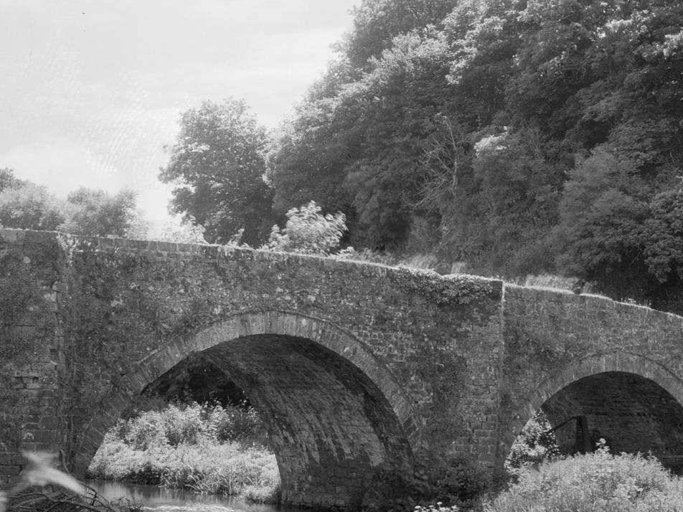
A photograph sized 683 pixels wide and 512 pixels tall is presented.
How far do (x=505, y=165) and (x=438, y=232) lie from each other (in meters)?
4.94

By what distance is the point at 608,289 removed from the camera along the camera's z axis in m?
33.1

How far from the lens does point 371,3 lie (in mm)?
50198

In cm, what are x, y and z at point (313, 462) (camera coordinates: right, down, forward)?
(-52, 378, 2115)

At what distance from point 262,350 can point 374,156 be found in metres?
26.7

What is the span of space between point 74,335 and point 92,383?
0.67m

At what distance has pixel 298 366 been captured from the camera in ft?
62.7

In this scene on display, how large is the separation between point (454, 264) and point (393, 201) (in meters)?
4.73

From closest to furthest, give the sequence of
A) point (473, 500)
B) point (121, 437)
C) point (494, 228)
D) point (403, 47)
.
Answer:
1. point (473, 500)
2. point (121, 437)
3. point (494, 228)
4. point (403, 47)

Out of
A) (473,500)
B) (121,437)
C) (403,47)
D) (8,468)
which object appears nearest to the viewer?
(8,468)

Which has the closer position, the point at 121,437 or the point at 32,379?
the point at 32,379

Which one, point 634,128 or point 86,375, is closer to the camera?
point 86,375

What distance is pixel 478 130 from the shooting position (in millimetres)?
41915

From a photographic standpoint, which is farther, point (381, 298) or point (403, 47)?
point (403, 47)

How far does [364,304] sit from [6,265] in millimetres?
5674

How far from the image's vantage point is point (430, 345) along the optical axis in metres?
19.0

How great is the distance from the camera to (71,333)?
15.5m

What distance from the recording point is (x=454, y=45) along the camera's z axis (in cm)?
4426

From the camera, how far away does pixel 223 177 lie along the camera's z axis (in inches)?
2054

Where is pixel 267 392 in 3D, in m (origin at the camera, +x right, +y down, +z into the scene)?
(-1.29, 2.39, 20.39)

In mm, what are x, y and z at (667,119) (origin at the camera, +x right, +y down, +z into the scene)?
(9922, -4174, 34984)

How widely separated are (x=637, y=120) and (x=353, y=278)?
19.8 metres

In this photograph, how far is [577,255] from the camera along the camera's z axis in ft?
108
